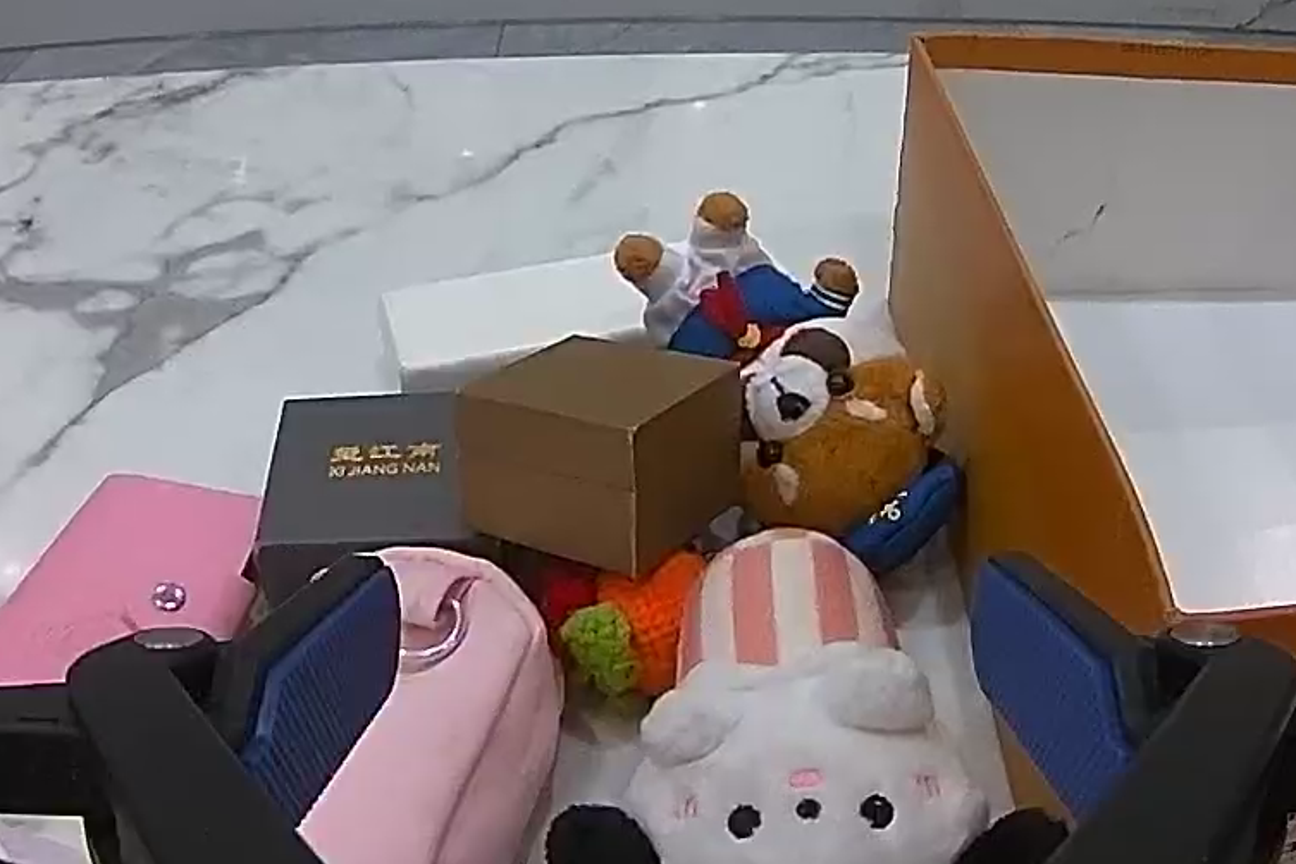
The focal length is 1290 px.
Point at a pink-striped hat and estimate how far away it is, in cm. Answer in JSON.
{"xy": [787, 601], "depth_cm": 28.9}
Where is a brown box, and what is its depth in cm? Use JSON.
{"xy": [601, 446], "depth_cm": 32.0}
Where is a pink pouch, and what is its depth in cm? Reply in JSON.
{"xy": [443, 722], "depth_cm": 28.7}
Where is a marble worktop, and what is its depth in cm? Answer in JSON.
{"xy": [135, 190], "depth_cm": 60.6}
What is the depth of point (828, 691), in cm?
26.5
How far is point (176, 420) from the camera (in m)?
0.449
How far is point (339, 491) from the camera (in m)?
0.369
